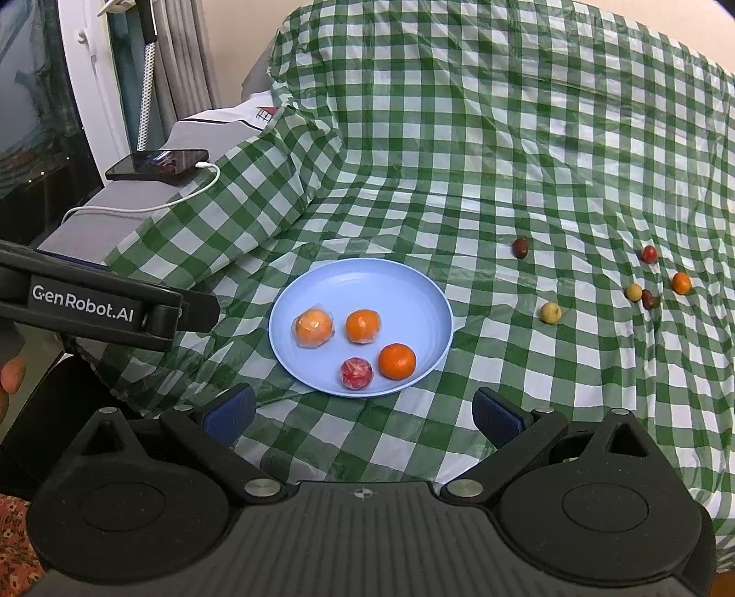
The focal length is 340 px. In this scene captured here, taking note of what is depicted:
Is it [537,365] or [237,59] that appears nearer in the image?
[537,365]

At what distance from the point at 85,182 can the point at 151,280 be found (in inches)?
41.72

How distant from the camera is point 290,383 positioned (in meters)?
0.336

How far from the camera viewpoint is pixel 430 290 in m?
0.403

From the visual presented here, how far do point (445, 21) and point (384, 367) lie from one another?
0.661m

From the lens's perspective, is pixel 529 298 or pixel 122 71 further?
pixel 122 71

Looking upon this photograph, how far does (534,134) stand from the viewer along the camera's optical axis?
55.7 centimetres

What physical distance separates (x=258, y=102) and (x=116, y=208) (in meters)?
0.374

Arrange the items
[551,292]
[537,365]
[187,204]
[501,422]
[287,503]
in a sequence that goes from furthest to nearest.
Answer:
[551,292] > [187,204] > [537,365] > [501,422] > [287,503]

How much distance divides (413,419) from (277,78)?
0.726 meters

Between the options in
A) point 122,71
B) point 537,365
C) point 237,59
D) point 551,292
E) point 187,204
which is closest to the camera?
point 537,365

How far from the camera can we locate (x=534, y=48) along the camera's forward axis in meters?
0.461

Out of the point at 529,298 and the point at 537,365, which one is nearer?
the point at 537,365

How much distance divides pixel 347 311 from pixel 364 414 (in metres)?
0.132

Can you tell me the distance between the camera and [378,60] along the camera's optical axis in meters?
0.568

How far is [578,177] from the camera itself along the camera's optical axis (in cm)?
53.1

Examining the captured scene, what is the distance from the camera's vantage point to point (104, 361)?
261mm

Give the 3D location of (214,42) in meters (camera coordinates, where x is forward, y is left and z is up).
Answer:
(0.782, 0.487, 0.853)

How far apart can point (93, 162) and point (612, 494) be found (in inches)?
52.06

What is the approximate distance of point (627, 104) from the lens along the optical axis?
1.464ft

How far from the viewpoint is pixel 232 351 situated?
34.2 cm

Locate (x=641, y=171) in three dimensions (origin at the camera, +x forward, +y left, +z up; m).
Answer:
(0.490, -0.563, 0.277)

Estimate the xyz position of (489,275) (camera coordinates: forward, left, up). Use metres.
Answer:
(0.443, -0.167, 0.043)
